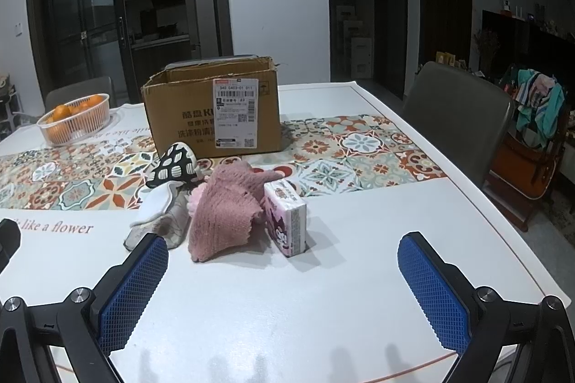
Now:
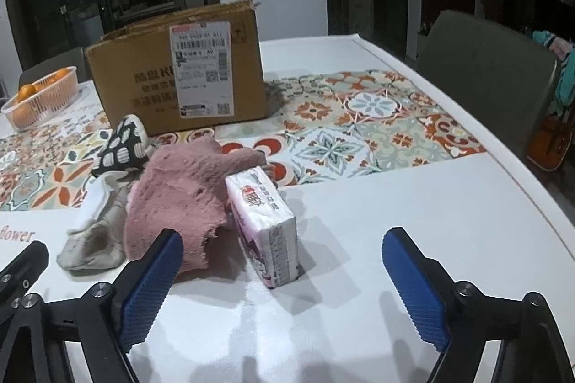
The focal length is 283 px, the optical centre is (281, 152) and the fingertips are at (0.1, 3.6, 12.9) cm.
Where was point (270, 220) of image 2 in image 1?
[292, 205]
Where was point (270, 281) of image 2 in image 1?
[288, 250]
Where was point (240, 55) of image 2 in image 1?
[264, 104]
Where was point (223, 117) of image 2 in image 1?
[248, 149]
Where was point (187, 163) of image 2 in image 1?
[237, 176]
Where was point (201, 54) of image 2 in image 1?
[235, 101]
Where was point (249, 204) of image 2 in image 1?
[280, 198]
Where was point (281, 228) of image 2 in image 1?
[298, 210]
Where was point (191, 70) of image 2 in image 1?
[227, 112]
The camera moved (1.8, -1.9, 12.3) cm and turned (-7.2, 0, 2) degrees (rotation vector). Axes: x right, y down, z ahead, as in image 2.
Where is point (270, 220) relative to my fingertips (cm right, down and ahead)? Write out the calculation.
In image 1: (292, 205)
Lens distortion: small
With the camera's turn undone = (292, 205) rotated by (7.2, 0, -2) degrees = (293, 168)
Parallax in y = 168 - 220 = -52 px
Pixels from centre = 168 - 152 = 16 px
Depth = (focal length * move down - pixels from centre * move ahead) / parallax = (283 * (-1.9) - 16 * 12.3) / (-52) = (-537.7 - 196.8) / (-52) = -734.5 / (-52) = 14.1 cm
Right of the camera = (x - centre x) * depth / focal length = (270 - 281) * 14.1 / 283 = -0.5 cm
Down from the camera = (y - centre y) * depth / focal length = (220 - 152) * 14.1 / 283 = 3.4 cm
Offset = (right, down, depth) - fingertips = (-0.5, 3.4, 14.1) - (0.1, 3.6, 12.9) = (-0.6, -0.2, 1.2) cm
Between the fingers? maybe
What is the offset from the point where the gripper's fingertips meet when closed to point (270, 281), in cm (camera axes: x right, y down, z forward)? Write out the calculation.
In image 1: (288, 250)
Lens distortion: small
With the camera's turn undone = (288, 250) rotated by (7.2, 0, -2) degrees = (290, 211)
Parallax in y = 211 - 281 = -70 px
Pixels from centre = 211 - 152 = 59 px
Depth = (focal length * move down - pixels from centre * move ahead) / parallax = (283 * (-1.9) - 59 * 12.3) / (-70) = (-537.7 - 725.7) / (-70) = -1263.4 / (-70) = 18.0 cm
Right of the camera ≈ -0.8 cm
Down from the camera ≈ 8.9 cm
Offset = (right, down, depth) - fingertips = (-0.8, 8.9, 18.0) - (0.1, 3.6, 12.9) = (-0.9, 5.3, 5.1) cm
Between the fingers? no
